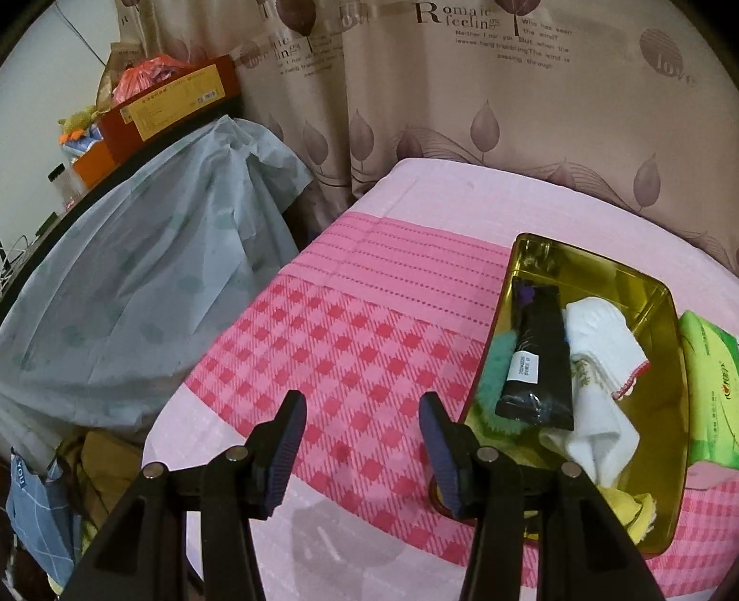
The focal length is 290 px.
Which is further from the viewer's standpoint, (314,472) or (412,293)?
(412,293)

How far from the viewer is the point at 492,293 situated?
0.843ft

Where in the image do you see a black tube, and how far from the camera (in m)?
(541, 357), 0.160 m

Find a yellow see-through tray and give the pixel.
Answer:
(596, 264)

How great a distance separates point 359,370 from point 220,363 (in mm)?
134

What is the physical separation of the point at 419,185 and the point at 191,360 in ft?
2.01

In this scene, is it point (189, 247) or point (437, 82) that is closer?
point (437, 82)

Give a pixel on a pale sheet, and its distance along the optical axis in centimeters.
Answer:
(142, 285), 50.0 centimeters

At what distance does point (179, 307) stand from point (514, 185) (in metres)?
0.71

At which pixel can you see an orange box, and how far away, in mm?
(171, 104), 414 mm

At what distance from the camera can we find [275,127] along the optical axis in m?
0.61

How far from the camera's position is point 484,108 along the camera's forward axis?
14.46 inches

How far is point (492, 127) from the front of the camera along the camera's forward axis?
1.263 ft

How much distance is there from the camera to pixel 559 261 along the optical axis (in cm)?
23.0

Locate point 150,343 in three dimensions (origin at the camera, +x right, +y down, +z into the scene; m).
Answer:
(-0.495, 0.091, 0.523)

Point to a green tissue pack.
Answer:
[710, 395]

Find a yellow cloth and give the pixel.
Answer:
(639,510)

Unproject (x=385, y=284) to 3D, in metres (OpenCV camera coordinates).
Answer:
(0.016, -0.015, 0.283)

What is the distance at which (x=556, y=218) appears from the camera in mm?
322

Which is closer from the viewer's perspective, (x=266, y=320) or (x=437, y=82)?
(x=266, y=320)

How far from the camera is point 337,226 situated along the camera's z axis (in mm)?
363

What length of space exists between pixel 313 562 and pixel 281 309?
0.23 m

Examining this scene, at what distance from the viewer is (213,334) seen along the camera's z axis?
629 mm
